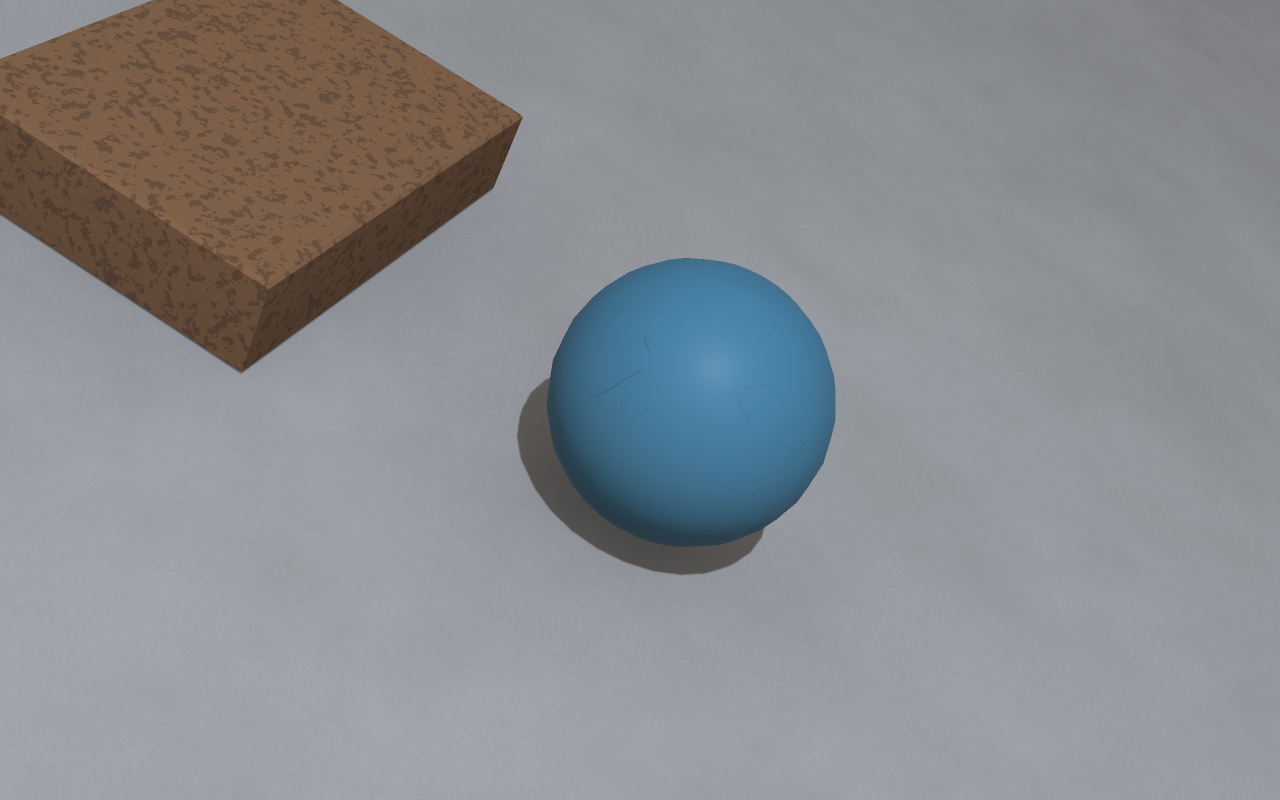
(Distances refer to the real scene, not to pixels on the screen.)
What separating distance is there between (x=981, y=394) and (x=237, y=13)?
208mm

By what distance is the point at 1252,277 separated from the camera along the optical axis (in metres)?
0.546

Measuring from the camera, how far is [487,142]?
0.369 metres

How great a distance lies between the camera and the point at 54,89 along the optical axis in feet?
1.038

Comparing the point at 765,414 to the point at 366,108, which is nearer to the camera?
the point at 765,414

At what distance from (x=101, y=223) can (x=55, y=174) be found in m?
0.013

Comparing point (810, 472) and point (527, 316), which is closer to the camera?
point (810, 472)

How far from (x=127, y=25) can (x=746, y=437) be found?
16.7cm

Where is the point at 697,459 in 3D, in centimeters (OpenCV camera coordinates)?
(1.0, 1.1, 28.7)

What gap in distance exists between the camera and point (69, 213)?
31.0cm

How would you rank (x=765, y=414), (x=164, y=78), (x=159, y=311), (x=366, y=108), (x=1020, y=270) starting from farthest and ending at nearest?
(x=1020, y=270) > (x=366, y=108) > (x=164, y=78) > (x=159, y=311) > (x=765, y=414)

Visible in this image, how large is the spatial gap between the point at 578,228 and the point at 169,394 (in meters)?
0.130

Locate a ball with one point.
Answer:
(691,402)

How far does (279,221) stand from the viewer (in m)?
0.313

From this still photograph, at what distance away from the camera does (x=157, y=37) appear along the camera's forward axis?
345mm

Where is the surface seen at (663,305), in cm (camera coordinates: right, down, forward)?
(0.4, -1.7, 29.2)

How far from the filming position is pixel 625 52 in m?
0.483

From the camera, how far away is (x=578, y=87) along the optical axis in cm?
45.4
